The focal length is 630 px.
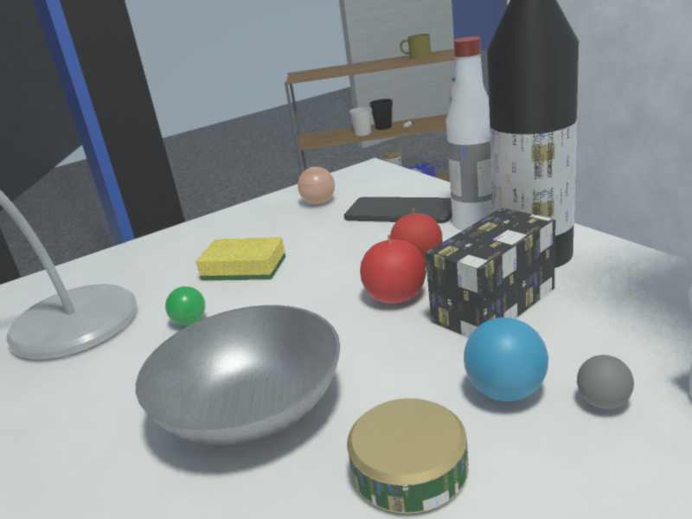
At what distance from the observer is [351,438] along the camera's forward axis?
45.1 centimetres

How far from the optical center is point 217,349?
598 millimetres

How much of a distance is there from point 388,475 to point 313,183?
1.889 ft

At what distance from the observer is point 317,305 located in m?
0.69

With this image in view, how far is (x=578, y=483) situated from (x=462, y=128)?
0.44 metres

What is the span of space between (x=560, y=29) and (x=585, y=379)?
0.33 metres

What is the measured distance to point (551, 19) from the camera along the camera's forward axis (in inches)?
23.34

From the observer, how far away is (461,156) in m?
0.77

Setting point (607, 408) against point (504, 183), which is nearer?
point (607, 408)

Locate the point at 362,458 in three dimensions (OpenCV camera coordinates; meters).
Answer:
(0.011, 0.136, 0.433)

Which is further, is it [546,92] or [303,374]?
[546,92]

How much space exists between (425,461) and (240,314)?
252 millimetres

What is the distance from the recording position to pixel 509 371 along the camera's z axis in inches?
18.82

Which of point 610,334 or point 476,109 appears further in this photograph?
point 476,109

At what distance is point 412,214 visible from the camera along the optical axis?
737 millimetres

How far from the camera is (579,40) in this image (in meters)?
1.09

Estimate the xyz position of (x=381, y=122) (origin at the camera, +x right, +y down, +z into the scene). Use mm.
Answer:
(139, -529, 2442)
